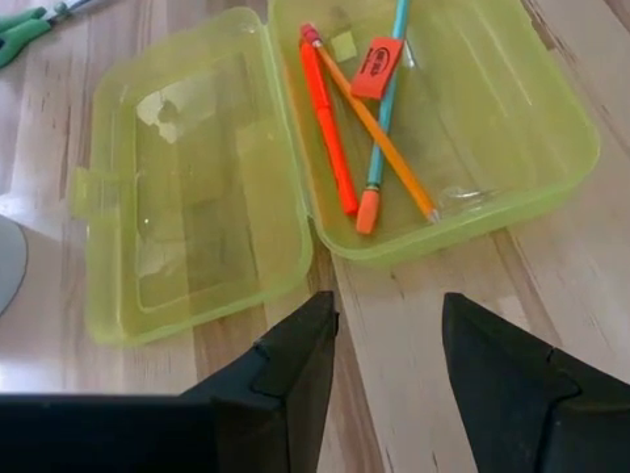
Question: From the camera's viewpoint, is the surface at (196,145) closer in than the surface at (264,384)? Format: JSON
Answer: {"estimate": false}

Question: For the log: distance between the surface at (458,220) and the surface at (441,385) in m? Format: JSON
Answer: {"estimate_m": 0.081}

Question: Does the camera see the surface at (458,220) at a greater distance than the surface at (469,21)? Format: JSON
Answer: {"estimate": false}

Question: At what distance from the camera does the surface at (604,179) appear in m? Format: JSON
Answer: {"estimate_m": 0.218}

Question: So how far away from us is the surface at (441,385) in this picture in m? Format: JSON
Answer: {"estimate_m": 0.200}

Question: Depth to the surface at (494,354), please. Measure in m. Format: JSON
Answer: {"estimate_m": 0.073}

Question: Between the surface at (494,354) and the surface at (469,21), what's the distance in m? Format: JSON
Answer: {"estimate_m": 0.278}

